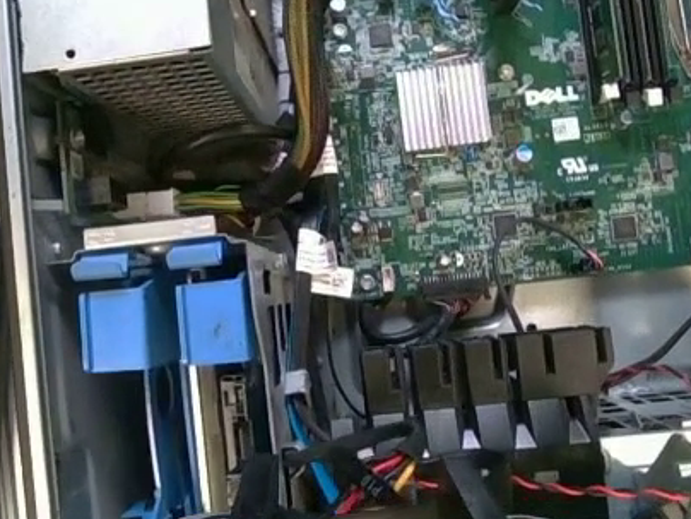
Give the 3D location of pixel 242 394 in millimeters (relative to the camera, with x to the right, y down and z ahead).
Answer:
(-34, 44, 218)

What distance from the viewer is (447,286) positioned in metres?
0.344

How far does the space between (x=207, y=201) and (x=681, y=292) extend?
0.246m

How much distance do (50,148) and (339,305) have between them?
17.8 centimetres

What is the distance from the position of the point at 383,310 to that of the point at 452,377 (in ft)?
0.292

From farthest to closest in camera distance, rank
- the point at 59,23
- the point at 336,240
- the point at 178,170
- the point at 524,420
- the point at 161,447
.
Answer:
the point at 178,170, the point at 336,240, the point at 524,420, the point at 161,447, the point at 59,23

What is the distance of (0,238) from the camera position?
0.363 m

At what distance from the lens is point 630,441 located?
0.868ft

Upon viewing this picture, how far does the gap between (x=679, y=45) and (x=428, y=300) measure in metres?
0.181

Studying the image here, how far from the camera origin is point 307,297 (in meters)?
0.289

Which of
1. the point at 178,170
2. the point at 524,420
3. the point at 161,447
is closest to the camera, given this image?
the point at 161,447

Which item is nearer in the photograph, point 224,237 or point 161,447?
point 224,237

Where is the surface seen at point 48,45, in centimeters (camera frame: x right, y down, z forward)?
(-9.6, -6.9, 21.3)

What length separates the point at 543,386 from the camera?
0.271 meters

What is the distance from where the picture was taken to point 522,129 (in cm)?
35.2

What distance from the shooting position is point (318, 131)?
28.3 cm

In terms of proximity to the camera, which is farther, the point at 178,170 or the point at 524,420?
the point at 178,170

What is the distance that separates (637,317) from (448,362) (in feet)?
0.445

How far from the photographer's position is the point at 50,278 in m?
0.216

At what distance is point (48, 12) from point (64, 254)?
0.080m

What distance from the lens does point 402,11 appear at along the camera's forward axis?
1.174 ft

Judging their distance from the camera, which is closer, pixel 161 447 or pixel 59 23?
pixel 59 23

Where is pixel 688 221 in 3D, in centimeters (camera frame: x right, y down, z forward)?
(17.2, -1.9, 34.6)
